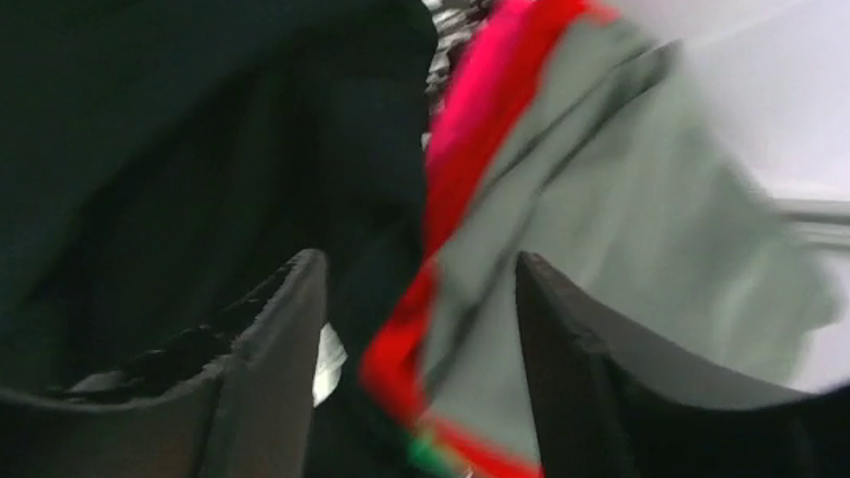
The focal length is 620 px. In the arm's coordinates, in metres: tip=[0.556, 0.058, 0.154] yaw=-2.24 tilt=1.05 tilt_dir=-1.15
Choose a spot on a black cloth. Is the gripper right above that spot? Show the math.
Black cloth: at (164, 106)
Where the gripper would land: (225, 236)
Error right in the image ~ -0.027 m
Error up in the image ~ 0.049 m
Image right, in the arm's axes = (cos(yaw), sin(yaw)) = (cos(-2.24), sin(-2.24)) = (-0.620, -0.784)
Image up, in the arm's axes = (-sin(yaw), cos(yaw)) = (0.784, -0.620)
Move = error right * image right + error up * image up = -0.027 * (-0.620, -0.784) + 0.049 * (0.784, -0.620) = (0.055, -0.009) m
Goal = tip + move = (0.556, 0.058) + (0.055, -0.009) = (0.611, 0.049) m
Length of the move = sqrt(0.055**2 + (-0.009)**2) = 0.056 m
Lined up (within 0.02 m)? 0.056 >= 0.02, so no
